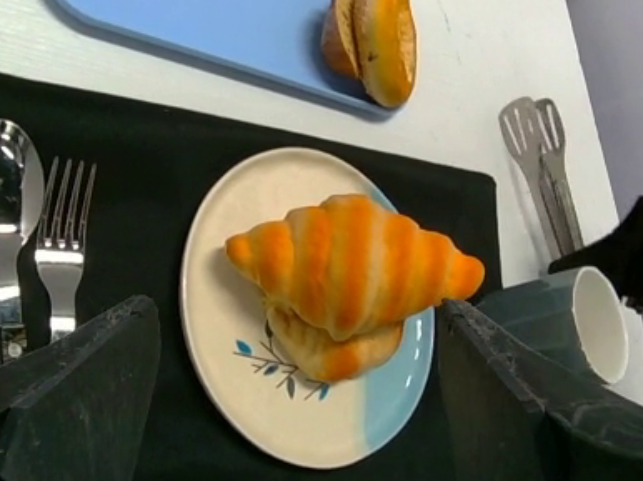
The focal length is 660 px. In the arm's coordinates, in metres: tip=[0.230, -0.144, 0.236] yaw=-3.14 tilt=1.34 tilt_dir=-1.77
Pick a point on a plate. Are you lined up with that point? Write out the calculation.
Plate: pixel (319, 425)
Where the gripper would land if lowered vertically: (2, 406)
Gap right in the image ≈ 0.187 m
Gap up in the image ≈ 0.005 m, after correcting for the viewing angle (in raw pixels, the point is below the landing spot)
Image right, in the arm's axes = (cos(yaw), sin(yaw)) = (cos(-3.14), sin(-3.14)) = (-1.000, -0.002)
Image up, in the arm's axes = (-sin(yaw), cos(yaw)) = (0.002, -1.000)
Move = gap right × image right + gap up × image up = 0.187 × (-1.000, -0.002) + 0.005 × (0.002, -1.000) = (-0.187, -0.005) m
New position = tip + move = (0.230, -0.144) + (-0.187, -0.005) = (0.043, -0.149) m
Length of the move = √((-0.187)² + (-0.005)²) = 0.187 m
Lined up (within 0.02 m)? 0.187 ≥ 0.02, so no
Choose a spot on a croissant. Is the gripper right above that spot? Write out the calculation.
Croissant: pixel (352, 265)
Where the gripper would land if lowered vertically: (2, 406)
Gap right in the image ≈ 0.140 m
Gap up in the image ≈ 0.079 m
Image right, in the arm's axes = (cos(yaw), sin(yaw)) = (cos(-3.14), sin(-3.14)) = (-1.000, -0.002)
Image up, in the arm's axes = (-sin(yaw), cos(yaw)) = (0.002, -1.000)
Move = gap right × image right + gap up × image up = 0.140 × (-1.000, -0.002) + 0.079 × (0.002, -1.000) = (-0.140, -0.079) m
New position = tip + move = (0.230, -0.144) + (-0.140, -0.079) = (0.090, -0.223) m
Length of the move = √((-0.140)² + (-0.079)²) = 0.161 m
Lined up (within 0.02 m)? 0.161 ≥ 0.02, so no
